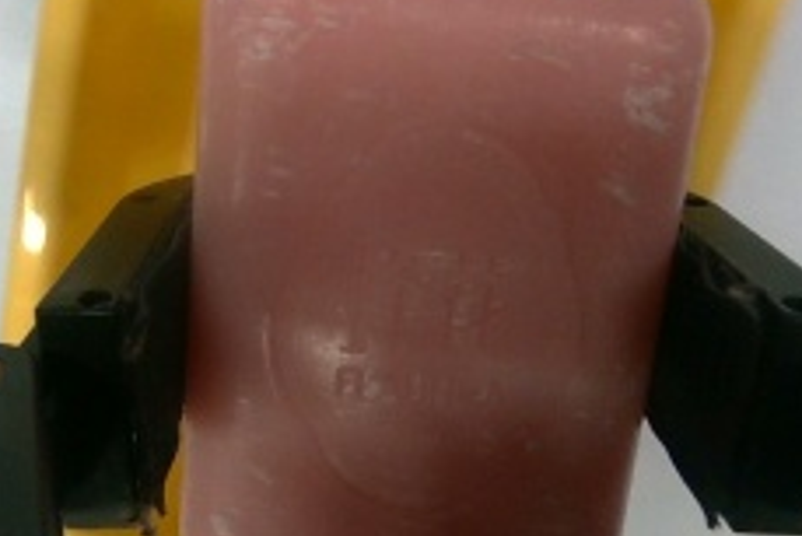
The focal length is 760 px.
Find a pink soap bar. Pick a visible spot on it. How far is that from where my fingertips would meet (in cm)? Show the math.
Where the fingertips would meet: pixel (391, 243), depth ≈ 11.2 cm
Pink soap bar: pixel (450, 85), depth ≈ 6.6 cm
Forward = object depth - fingertip depth = 6.6 - 11.2 = -4.6 cm
Right of the fingertips ≈ 0.2 cm
Down from the fingertips ≈ -1.6 cm
Distance = √(forward² + right² + down²) = √((-4.6)² + 0.2² + (-1.6)²) = 4.9 cm
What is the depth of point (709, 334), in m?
0.070
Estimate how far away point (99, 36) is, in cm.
10.5
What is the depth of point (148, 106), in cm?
11.9
